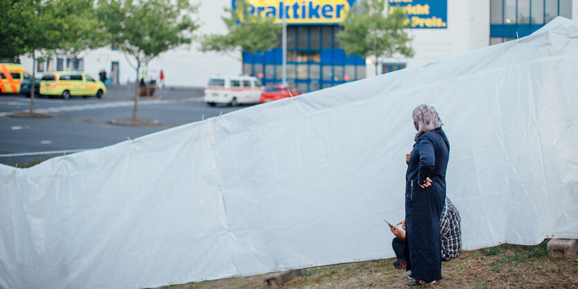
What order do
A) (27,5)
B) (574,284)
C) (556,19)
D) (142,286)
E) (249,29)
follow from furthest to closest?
(249,29) > (27,5) > (142,286) > (556,19) > (574,284)

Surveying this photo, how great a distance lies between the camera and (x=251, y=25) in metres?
42.2

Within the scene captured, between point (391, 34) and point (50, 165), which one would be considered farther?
point (391, 34)

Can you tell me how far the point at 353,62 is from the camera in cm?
4597

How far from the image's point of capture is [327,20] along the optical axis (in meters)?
44.9

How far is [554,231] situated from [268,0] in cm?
4225

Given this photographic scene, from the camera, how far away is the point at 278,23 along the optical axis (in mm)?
44438

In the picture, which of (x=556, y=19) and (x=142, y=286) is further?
(x=142, y=286)

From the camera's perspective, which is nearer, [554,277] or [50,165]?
[554,277]

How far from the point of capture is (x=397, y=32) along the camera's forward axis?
3372cm

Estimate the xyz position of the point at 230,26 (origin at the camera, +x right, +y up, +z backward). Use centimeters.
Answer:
(-454, 911, -4338)

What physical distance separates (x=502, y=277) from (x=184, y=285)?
163 inches

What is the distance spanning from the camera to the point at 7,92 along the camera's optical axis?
35.6 m

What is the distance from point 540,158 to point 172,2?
69.8 feet

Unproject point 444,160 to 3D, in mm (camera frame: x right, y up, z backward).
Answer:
(1268, -133, -4594)

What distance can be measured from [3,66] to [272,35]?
18.7 m

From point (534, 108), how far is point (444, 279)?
1828 millimetres

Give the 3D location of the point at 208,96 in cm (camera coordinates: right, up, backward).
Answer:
(-471, 282, -3297)

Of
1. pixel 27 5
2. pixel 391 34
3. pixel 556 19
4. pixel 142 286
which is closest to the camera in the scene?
pixel 556 19

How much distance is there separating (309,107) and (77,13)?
1489 cm

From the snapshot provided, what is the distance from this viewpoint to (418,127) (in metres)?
4.63

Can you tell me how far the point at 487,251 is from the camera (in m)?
5.61

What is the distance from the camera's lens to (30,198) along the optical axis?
663 cm
